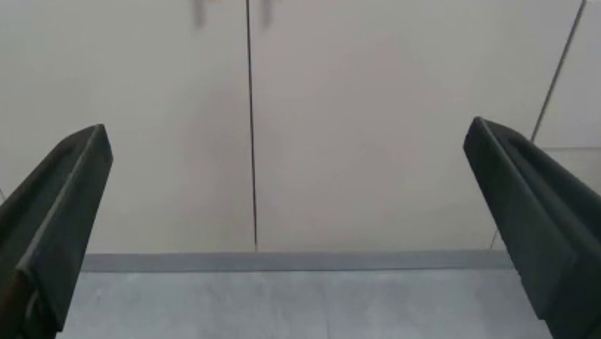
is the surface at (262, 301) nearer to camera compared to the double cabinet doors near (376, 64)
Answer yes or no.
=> No.
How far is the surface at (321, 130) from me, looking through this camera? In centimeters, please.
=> 69.9 centimeters.
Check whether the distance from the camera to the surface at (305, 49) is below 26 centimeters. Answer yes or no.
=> No.
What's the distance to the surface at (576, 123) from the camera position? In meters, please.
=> 0.733 meters.
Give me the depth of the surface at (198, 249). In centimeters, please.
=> 84.3 centimeters.
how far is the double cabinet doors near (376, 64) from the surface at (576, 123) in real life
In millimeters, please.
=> 325 millimeters.
